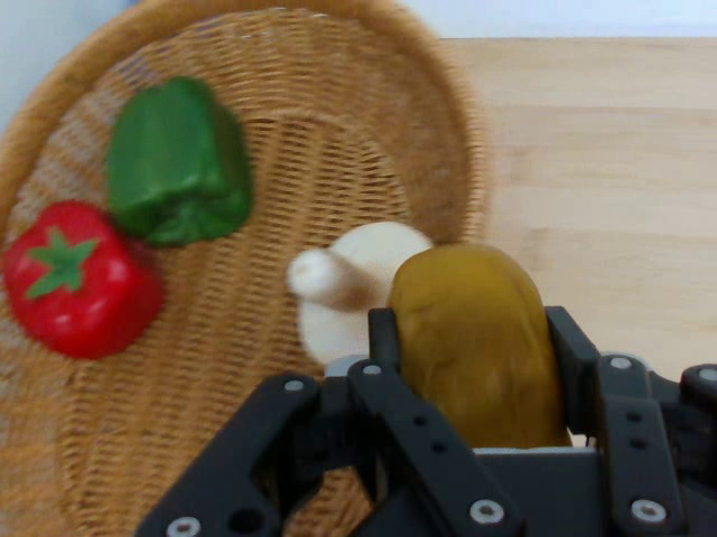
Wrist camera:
1. Which is farther out, the yellow-brown potato or the wicker basket?
The wicker basket is deeper.
2. Edge to edge, how wide is the green pepper at (178, 161)? Report lengths in m.
Somewhere near 0.081 meters.
3. Where along the depth axis is the green pepper at (178, 161), counting from the camera? Report lengths in m.
I'd say 0.339 meters.
4. how far away is the pale mushroom from the camera in this shot
Report lengths in m.
0.289 meters, roughly.
